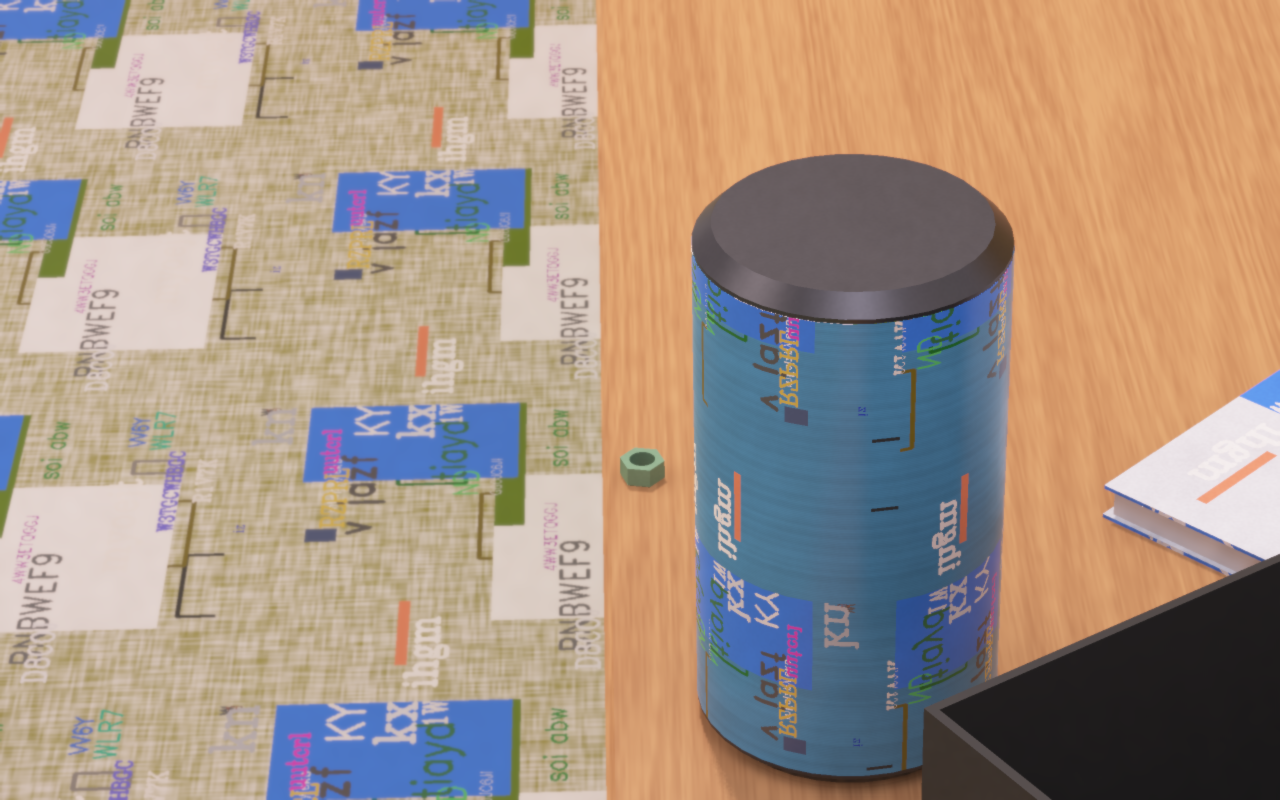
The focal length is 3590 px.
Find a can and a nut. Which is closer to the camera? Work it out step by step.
Can: at (847, 457), depth ≈ 72.4 cm
Nut: at (642, 467), depth ≈ 87.1 cm
Compare the depths: 72.4 < 87.1
Closer: can
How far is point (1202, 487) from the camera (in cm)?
85.1
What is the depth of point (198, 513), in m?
2.354
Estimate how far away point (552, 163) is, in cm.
275.7
